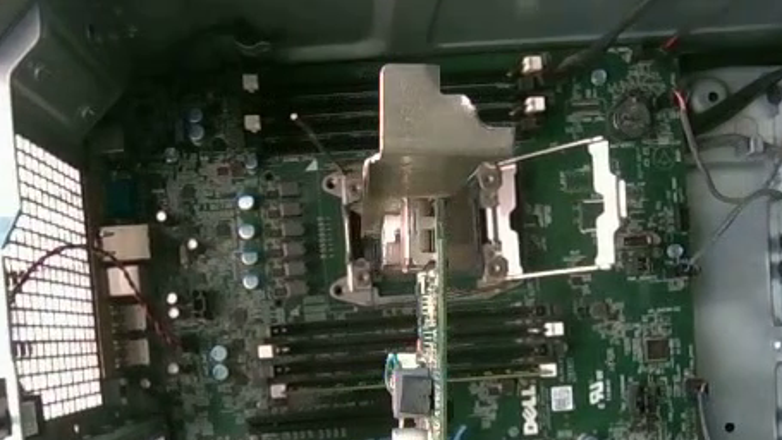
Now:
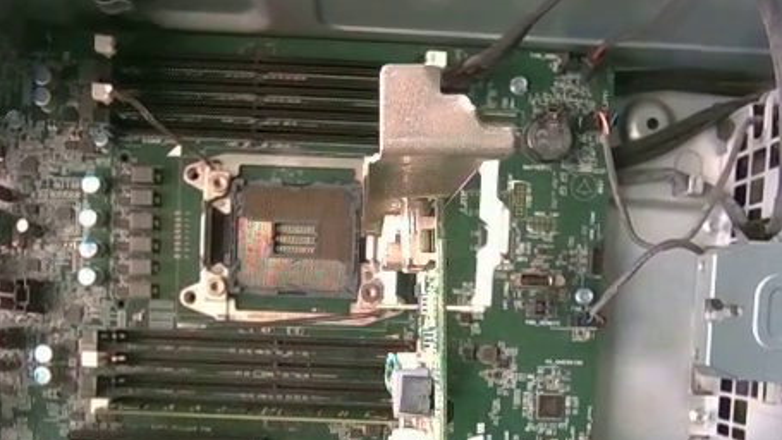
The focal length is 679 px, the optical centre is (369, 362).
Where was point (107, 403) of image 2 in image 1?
[284, 387]
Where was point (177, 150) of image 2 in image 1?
[314, 165]
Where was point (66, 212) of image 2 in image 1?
[223, 229]
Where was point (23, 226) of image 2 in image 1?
[193, 244]
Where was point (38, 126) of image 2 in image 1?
[192, 158]
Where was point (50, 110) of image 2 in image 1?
[201, 143]
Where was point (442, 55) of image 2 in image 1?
[538, 59]
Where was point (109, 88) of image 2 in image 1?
[258, 118]
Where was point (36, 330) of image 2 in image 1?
[207, 334]
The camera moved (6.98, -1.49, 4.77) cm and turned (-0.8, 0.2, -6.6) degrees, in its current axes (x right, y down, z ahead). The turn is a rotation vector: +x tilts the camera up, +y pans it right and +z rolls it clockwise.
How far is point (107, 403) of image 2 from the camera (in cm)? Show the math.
In image 1: (284, 387)
Lens distortion: small
Without the rotation = (284, 387) rotated by (0.8, -0.2, 6.6) degrees = (280, 367)
Shift in x = 280 - 107 = 173 px
Pixels from centre = 280 - 369 = -89 px
Depth = (focal length * move right - pixels from centre * move ahead) / shift = (679 * 6.98 - (-89) * 4.77) / 173 = (4739.42 - (-424.53)) / 173 = 5163.95 / 173 = 29.8 cm
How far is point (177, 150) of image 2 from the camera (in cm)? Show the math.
In image 1: (314, 165)
Lens distortion: small
Without the rotation = (314, 165) rotated by (0.8, -0.2, 6.6) degrees = (335, 149)
Shift in x = 335 - 177 = 158 px
Pixels from centre = 335 - 369 = -34 px
Depth = (focal length * move right - pixels from centre * move ahead) / shift = (679 * 6.98 - (-34) * 4.77) / 158 = (4739.42 - (-162.18)) / 158 = 4901.6 / 158 = 31.0 cm
